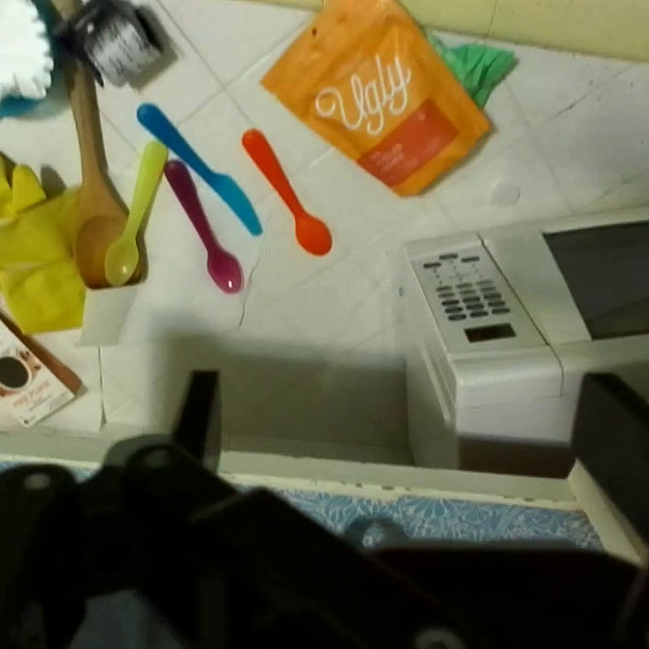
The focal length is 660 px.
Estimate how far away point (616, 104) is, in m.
0.649
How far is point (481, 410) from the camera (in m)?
0.515
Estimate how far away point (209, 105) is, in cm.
63.7
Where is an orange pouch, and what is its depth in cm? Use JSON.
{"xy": [383, 107], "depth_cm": 60.4}
